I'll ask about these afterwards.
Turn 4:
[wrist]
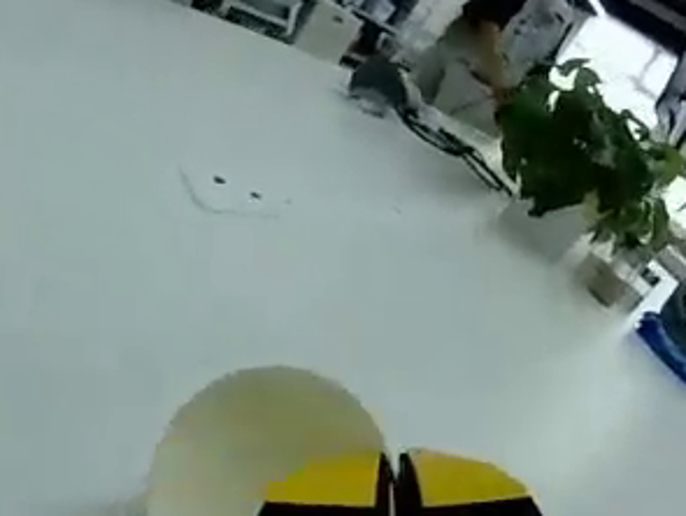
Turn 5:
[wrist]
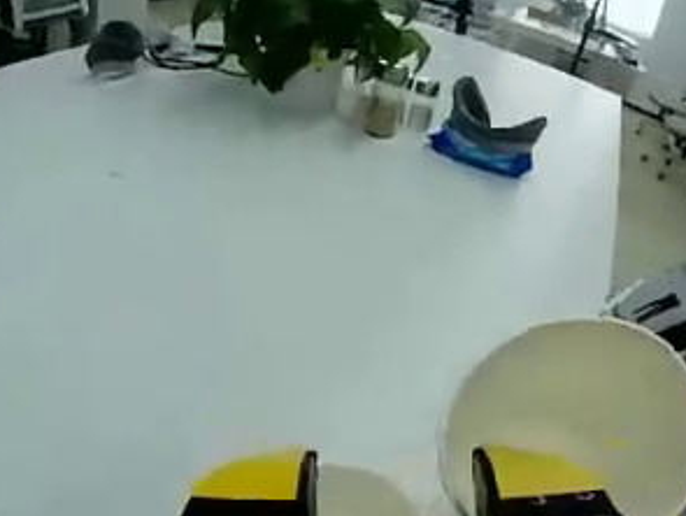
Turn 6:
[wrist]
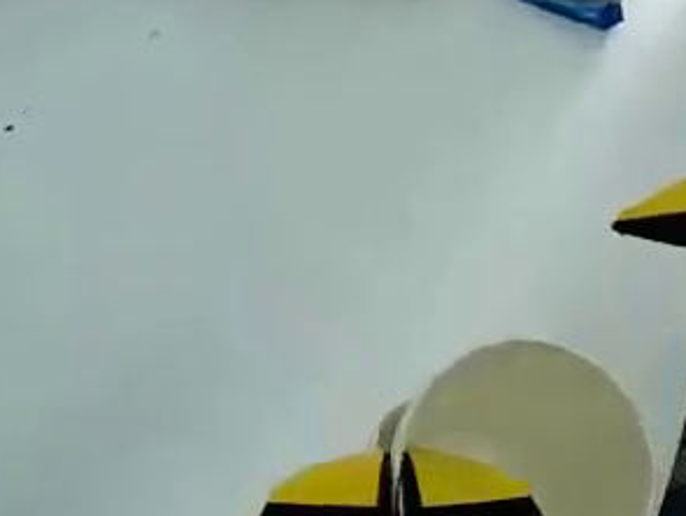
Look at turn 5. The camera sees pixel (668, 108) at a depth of 378.2 cm.
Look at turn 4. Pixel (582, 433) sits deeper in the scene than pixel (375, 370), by 6.4 cm.
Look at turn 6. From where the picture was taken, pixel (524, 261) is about 32.8 cm away.
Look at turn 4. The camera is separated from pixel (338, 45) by 303.1 cm.
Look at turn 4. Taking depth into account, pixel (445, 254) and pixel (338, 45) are 285.1 cm apart.
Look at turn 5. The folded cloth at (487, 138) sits 74.9 cm from the camera.
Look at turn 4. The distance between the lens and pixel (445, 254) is 54.6 cm.
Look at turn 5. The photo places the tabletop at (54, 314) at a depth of 39.4 cm.
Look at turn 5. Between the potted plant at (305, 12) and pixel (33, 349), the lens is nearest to pixel (33, 349).
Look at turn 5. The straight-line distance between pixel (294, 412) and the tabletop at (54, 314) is 23.5 cm.
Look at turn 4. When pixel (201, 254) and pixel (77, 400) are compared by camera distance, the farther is pixel (201, 254).
